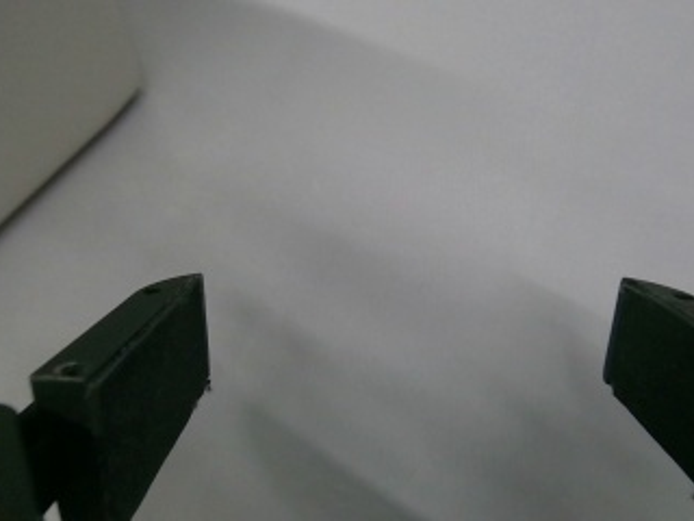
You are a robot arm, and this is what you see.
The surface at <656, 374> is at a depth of 8 centimeters.
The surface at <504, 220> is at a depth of 14 centimeters.
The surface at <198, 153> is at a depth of 16 centimeters.
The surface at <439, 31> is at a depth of 19 centimeters.
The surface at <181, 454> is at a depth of 11 centimeters.
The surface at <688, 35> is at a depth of 18 centimeters.
